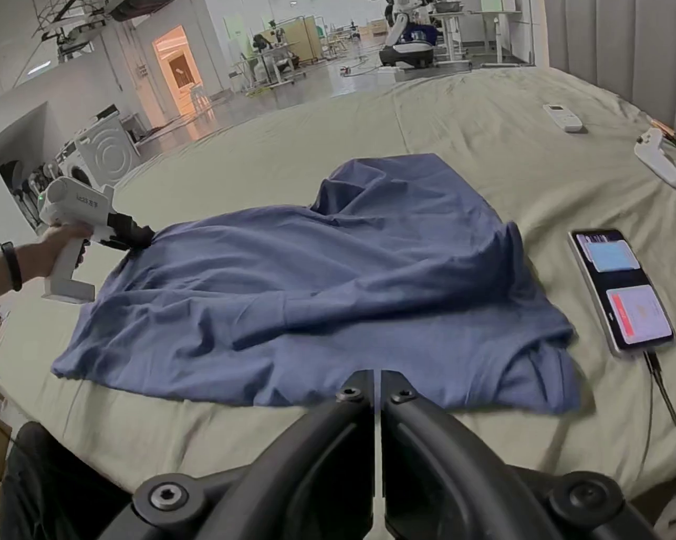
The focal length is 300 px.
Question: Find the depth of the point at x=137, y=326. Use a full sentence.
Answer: The distance between the lens and the point at x=137, y=326 is 33.0 cm.

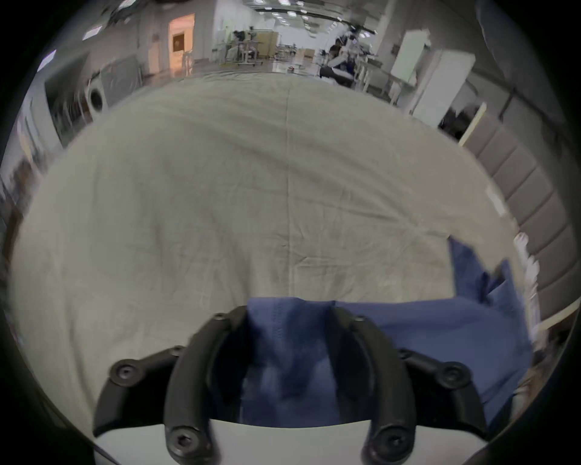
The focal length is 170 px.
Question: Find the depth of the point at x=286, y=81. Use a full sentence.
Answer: The distance between the lens and the point at x=286, y=81 is 37.8 cm.

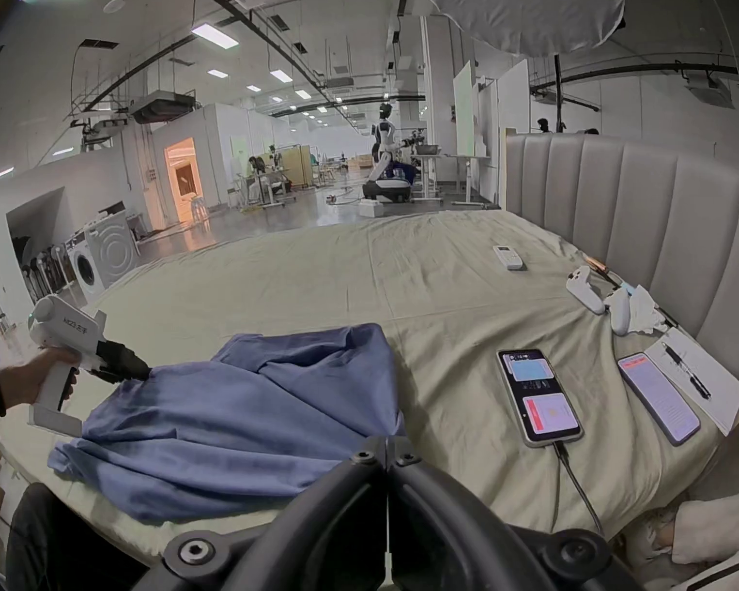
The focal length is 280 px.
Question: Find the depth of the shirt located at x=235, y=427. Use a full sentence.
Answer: The distance between the lens and the shirt located at x=235, y=427 is 25.5 cm.

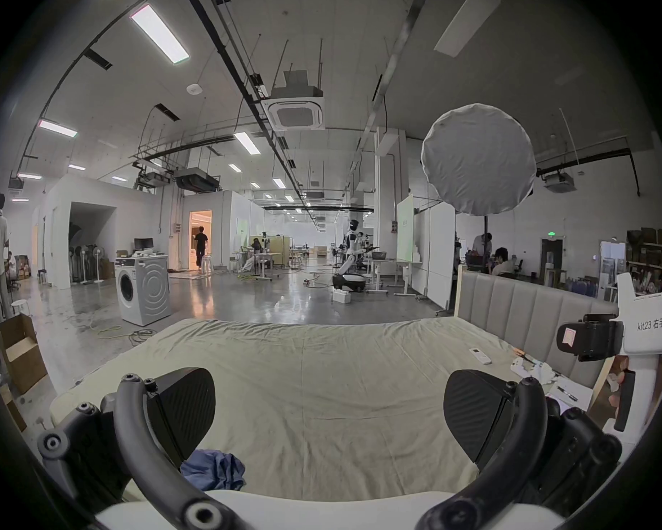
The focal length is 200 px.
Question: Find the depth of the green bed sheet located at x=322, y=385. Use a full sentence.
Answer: The distance between the lens and the green bed sheet located at x=322, y=385 is 64.2 cm.

